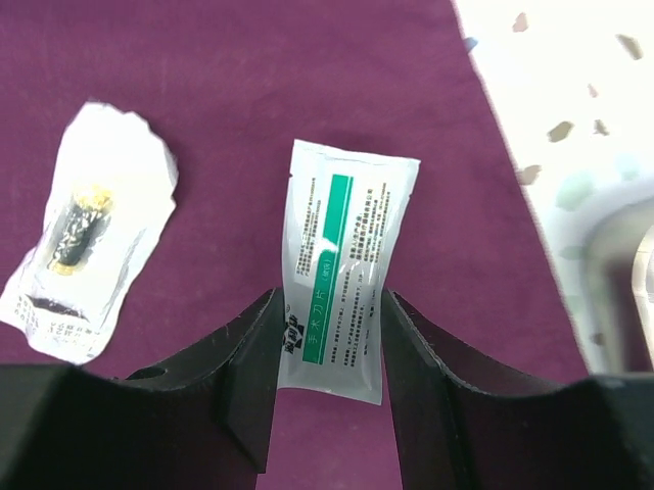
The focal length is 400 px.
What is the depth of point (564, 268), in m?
0.189
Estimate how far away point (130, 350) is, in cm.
18.6
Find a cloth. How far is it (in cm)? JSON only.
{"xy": [232, 79], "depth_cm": 16.8}
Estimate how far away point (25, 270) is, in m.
0.178
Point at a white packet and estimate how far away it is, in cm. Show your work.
Position in the image: (348, 196)
Opposite edges: (318, 390), (356, 152)
Size in pixels = √((356 − 318)² + (390 − 152)²) = 241 px
Real size ≈ 9.0 cm
Distance = focal length × real size / size in pixels = 400 × 9.0 / 241 = 14.9 cm
